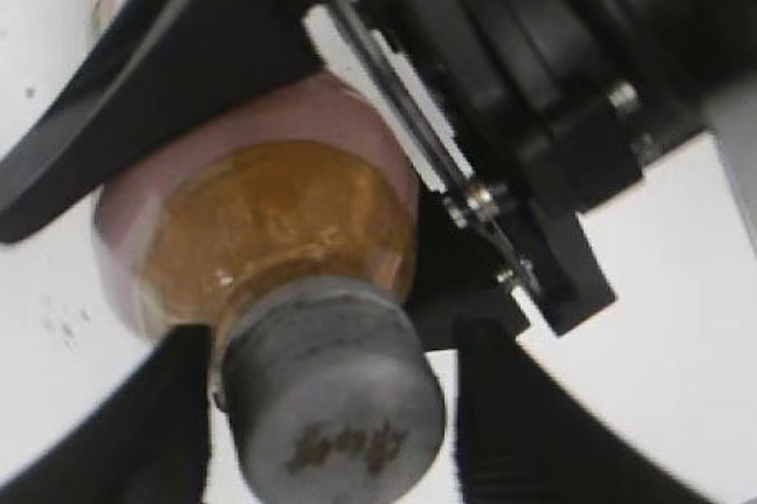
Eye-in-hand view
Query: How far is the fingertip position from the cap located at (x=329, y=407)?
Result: I'd put it at 1.7 cm.
